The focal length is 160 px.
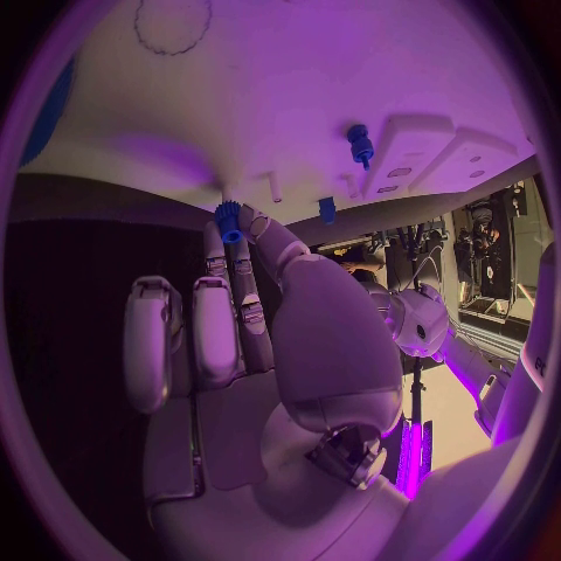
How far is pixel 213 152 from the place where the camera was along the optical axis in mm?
76

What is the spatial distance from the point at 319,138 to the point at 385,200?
0.189m

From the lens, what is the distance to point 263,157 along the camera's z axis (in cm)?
9.1

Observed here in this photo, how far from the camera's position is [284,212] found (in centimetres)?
20.1

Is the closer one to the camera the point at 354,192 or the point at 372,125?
the point at 372,125

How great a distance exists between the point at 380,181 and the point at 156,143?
0.177 metres

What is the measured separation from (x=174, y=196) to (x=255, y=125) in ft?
0.273

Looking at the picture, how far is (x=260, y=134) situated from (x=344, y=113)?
0.047 m

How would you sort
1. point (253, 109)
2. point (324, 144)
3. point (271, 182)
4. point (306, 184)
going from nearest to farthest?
1. point (253, 109)
2. point (324, 144)
3. point (271, 182)
4. point (306, 184)

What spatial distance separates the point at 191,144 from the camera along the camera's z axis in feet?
0.211

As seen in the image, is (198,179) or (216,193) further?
(216,193)

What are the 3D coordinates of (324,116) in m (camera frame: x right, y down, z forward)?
(0.025, -0.069, 0.064)

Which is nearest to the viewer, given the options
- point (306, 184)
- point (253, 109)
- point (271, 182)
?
point (253, 109)

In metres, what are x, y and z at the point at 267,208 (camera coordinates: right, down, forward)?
(-0.011, -0.068, 0.178)

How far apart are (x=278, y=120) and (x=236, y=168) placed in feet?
0.141

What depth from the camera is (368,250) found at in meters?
1.504

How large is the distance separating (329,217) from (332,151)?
8.8cm

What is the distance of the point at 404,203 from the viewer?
0.226 metres

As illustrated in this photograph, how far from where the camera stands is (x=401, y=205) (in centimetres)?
23.3

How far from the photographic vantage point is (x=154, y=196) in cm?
10.4

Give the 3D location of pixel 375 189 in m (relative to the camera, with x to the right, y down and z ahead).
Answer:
(0.108, -0.079, 0.141)

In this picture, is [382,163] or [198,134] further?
[382,163]

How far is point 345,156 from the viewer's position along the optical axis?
0.099 m
